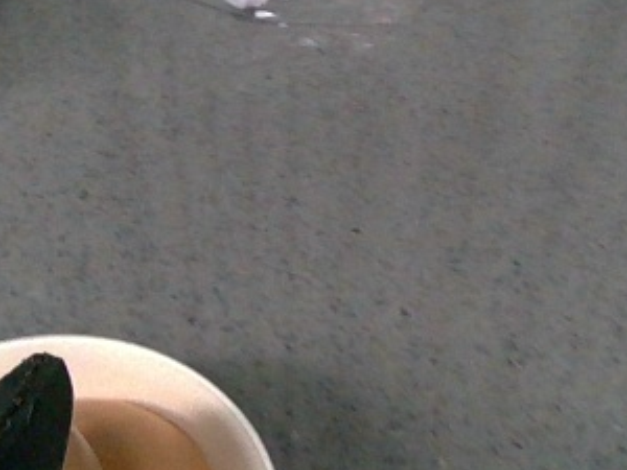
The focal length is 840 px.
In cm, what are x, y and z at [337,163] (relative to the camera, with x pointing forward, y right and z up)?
(35.1, 1.0, 3.0)

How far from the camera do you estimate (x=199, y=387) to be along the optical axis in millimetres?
212

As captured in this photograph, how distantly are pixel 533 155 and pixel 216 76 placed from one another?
15.3 centimetres

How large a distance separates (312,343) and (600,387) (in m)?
0.10

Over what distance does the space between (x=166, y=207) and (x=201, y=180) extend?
0.068 feet

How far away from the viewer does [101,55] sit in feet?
1.33

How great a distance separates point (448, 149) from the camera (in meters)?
0.36

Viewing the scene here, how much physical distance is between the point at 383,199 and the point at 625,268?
96mm

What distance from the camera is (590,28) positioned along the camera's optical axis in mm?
439

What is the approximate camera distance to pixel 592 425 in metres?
0.26

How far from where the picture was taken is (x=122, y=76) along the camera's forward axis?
1.296 feet

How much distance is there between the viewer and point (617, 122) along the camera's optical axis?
37.8 centimetres

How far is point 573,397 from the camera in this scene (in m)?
0.27

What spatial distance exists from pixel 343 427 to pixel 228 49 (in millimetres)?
224

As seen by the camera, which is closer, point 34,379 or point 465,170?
point 34,379

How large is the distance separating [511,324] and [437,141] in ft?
0.34

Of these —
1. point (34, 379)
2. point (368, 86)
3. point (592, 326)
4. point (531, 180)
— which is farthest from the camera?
point (368, 86)

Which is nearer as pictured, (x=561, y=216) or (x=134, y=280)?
(x=134, y=280)

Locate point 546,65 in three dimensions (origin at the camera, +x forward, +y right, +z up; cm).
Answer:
(41.1, 11.7, 8.5)

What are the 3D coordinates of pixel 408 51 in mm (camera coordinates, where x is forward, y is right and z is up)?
(418, 48, 94)

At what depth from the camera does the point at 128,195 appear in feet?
1.09

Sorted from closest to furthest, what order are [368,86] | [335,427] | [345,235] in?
1. [335,427]
2. [345,235]
3. [368,86]
